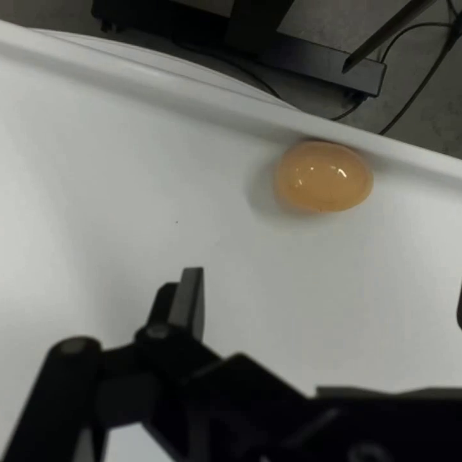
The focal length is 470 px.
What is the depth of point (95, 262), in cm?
33.8
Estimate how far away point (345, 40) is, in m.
1.097
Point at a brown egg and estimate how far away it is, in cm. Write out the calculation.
Pixel: (325, 180)
Edges: (276, 171), (372, 183)
Size in pixels = sqrt((372 - 276)^2 + (183 - 171)^2) = 97 px
Actual size ≈ 6.4 cm
Depth = focal length * actual size / size in pixels = 470 * 6.4 / 97 = 31.0 cm
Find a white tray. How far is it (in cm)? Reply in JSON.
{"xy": [51, 171], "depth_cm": 32.5}
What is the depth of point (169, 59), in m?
0.326
